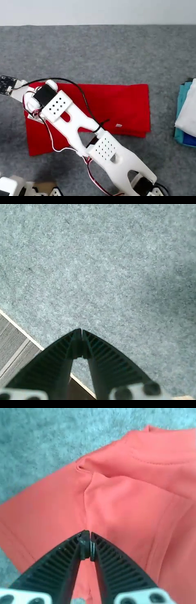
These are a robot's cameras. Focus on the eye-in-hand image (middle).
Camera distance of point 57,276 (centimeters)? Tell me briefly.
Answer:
The distance from the camera to point 57,276 is 25.0 centimeters.
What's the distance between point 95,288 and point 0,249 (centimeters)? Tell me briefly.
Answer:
Point 95,288 and point 0,249 sit about 14.4 centimeters from each other.
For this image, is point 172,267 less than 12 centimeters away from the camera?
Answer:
no
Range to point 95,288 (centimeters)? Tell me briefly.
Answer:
Judging by eye, point 95,288 is 24.5 centimeters from the camera.
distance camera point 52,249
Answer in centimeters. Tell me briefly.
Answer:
The depth of point 52,249 is 24.6 centimeters.
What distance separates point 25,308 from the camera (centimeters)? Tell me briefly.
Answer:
Point 25,308 lies at roughly 26.3 centimeters from the camera.
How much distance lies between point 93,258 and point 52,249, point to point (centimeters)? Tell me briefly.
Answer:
Going straight from point 93,258 to point 52,249 covers 5.7 centimeters.
